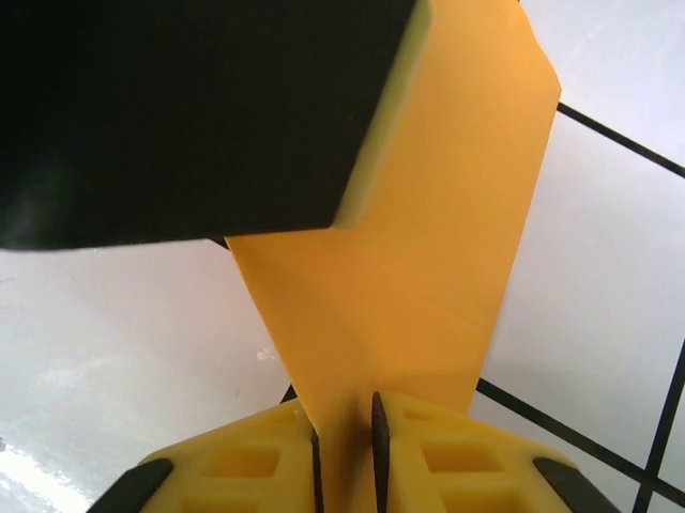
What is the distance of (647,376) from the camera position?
12.6 centimetres

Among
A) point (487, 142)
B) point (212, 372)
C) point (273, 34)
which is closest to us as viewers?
point (273, 34)

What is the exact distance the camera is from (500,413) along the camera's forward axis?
12.0 centimetres

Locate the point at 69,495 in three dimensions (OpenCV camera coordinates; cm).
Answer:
(-6.9, 5.9, 10.6)

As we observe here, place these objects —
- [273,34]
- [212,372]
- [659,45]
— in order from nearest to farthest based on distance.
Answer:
[273,34], [212,372], [659,45]

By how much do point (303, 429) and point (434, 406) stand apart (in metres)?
0.026

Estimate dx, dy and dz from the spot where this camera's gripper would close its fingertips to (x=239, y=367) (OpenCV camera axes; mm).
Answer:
(-31, -5, 24)

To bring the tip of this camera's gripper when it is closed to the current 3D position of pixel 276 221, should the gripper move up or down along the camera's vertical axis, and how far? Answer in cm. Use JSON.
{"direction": "up", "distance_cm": 3.9}

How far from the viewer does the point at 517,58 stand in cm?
14.8

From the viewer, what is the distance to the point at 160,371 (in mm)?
115

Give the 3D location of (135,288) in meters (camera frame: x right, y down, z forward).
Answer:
(-0.059, 0.008, 0.120)

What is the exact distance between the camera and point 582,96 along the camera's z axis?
150 mm

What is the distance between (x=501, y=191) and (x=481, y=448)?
89 millimetres

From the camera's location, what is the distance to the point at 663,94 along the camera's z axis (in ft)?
0.503

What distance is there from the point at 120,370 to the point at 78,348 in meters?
0.013

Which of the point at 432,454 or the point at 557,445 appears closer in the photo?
the point at 432,454

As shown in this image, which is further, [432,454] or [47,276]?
[47,276]

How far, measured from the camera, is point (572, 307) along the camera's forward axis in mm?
130

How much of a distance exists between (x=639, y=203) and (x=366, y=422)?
0.390 ft

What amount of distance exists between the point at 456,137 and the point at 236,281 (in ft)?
0.268

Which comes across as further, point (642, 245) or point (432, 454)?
point (642, 245)

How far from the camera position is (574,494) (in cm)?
5.5

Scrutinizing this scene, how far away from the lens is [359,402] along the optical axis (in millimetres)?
97

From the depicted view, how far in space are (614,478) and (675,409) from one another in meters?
0.029

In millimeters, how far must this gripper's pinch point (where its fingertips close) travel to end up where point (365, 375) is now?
14

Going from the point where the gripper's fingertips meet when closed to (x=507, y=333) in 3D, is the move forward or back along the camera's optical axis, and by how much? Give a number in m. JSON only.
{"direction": "forward", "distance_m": 0.033}

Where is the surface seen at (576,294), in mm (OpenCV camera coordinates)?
(73, 10, 131)
